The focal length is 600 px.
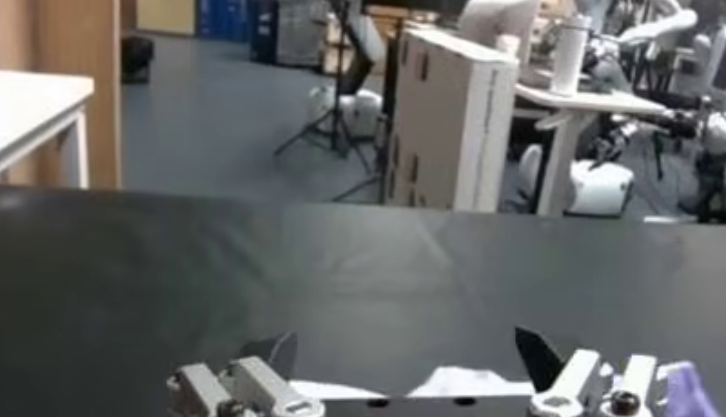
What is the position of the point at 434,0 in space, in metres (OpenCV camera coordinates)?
(0.258, -0.742, 2.107)

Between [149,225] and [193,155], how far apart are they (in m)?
2.87

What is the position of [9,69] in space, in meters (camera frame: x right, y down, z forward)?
(-1.092, -0.430, 1.869)

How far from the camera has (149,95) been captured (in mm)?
4429

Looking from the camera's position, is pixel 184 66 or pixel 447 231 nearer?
pixel 447 231

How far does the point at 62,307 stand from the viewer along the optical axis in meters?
0.42

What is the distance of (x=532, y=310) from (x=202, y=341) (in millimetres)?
254

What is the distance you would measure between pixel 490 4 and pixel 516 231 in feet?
7.20

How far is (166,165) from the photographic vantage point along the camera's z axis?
3081 mm

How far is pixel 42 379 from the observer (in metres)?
0.35

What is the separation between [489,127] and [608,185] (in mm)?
1760

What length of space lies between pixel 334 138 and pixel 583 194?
147.5cm

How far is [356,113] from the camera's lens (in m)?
3.77

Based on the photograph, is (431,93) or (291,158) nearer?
(431,93)

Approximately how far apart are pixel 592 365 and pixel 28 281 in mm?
411

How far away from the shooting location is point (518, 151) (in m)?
3.52

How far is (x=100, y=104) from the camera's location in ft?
6.57

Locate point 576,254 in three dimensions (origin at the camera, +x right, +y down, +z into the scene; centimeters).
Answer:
(21.2, 4.6, 58.2)

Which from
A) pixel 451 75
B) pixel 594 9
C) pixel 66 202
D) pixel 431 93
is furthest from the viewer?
pixel 594 9

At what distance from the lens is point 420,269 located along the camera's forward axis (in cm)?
52.0

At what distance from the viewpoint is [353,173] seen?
10.727 feet

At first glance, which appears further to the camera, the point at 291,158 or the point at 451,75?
the point at 291,158

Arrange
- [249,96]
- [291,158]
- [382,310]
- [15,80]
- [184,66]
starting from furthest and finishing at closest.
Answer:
1. [184,66]
2. [249,96]
3. [291,158]
4. [15,80]
5. [382,310]
